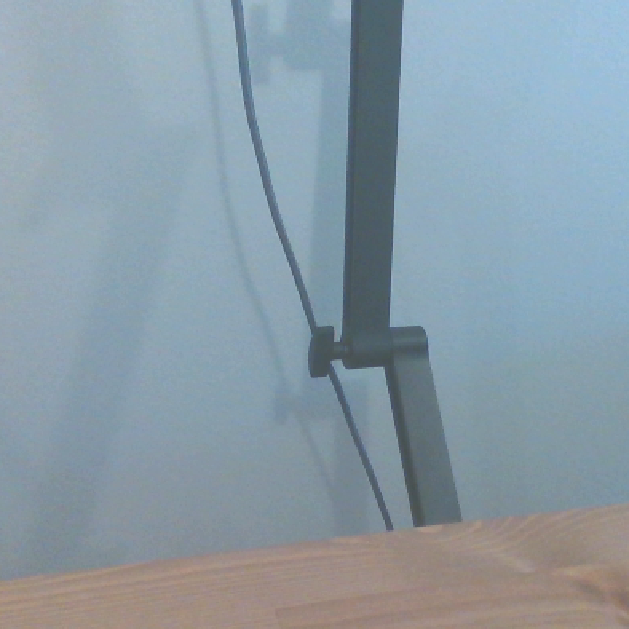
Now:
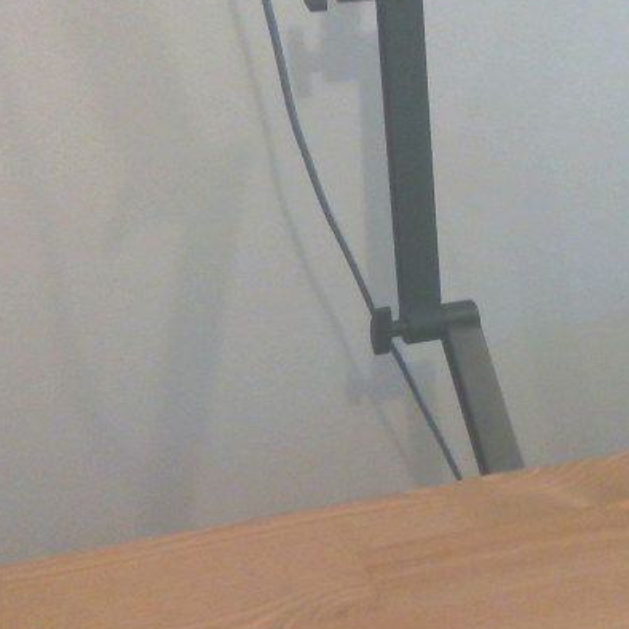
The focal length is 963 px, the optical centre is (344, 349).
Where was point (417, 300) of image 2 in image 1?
[363, 322]
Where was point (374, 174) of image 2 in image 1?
[327, 177]
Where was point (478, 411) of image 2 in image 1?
[418, 450]
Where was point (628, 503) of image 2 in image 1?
[574, 571]
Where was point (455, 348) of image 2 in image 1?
[399, 378]
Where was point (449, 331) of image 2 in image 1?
[394, 358]
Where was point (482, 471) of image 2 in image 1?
[416, 515]
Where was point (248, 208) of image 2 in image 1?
[185, 198]
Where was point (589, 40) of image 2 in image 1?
[570, 60]
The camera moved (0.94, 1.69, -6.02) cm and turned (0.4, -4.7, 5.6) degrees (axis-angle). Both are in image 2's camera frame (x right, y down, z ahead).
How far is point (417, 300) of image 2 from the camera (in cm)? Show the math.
Match in image 1: (363, 322)
Lens distortion: small
Corrected for the turn = (363, 322) rotated by (-0.4, 4.7, -5.6) degrees = (440, 323)
Disparity in x = 440 - 417 = 23 px
Pixels from centre = 440 - 344 = 96 px
Depth = (focal length * move right - pixels from centre * move ahead) / disparity = (963 * 0.94 - 96 * (-6.02)) / 23 = (905.22 - (-577.92)) / 23 = 1483.14 / 23 = 64.5 cm
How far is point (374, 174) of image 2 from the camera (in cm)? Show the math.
Match in image 1: (327, 177)
Lens distortion: small
Corrected for the turn = (327, 177) rotated by (-0.4, 4.7, -5.6) degrees = (390, 182)
Disparity in x = 390 - 374 = 16 px
Pixels from centre = 390 - 344 = 46 px
Depth = (focal length * move right - pixels from centre * move ahead) / disparity = (963 * 0.94 - 46 * (-6.02)) / 16 = (905.22 - (-276.92)) / 16 = 1182.14 / 16 = 73.9 cm
